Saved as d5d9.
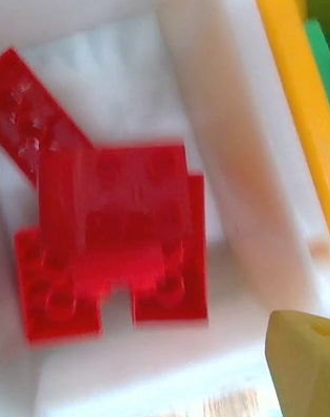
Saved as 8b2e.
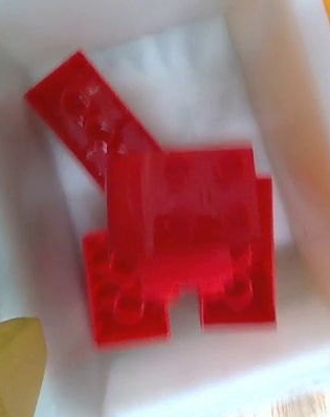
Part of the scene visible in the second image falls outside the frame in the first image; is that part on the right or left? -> left
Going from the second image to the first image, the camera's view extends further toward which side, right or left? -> right
